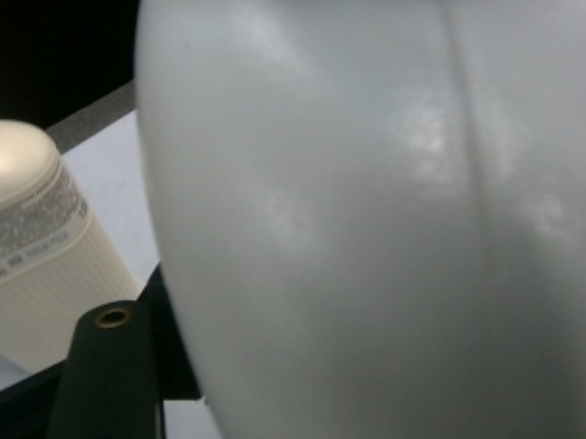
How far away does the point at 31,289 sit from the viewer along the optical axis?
246 millimetres

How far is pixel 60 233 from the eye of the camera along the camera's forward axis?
9.14 inches

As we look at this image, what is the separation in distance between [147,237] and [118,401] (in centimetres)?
34.9

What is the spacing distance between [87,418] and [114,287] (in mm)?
271

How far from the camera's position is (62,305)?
0.889 feet

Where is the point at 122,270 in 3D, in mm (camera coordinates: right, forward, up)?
(-126, 310, -38)

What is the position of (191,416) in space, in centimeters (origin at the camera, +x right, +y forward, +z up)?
(-7.0, 29.2, -13.7)

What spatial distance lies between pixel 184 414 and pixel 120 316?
0.246m

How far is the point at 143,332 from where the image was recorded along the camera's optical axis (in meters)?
0.071

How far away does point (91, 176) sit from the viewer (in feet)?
1.428

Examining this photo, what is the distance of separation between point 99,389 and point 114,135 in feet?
1.534

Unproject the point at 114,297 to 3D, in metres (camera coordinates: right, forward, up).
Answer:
(-0.129, 0.305, -0.057)

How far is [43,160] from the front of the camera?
20.9 centimetres

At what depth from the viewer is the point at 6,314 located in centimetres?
24.8

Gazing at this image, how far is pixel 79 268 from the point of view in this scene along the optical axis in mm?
261

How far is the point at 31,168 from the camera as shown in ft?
0.670

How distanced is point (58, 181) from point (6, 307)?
86mm
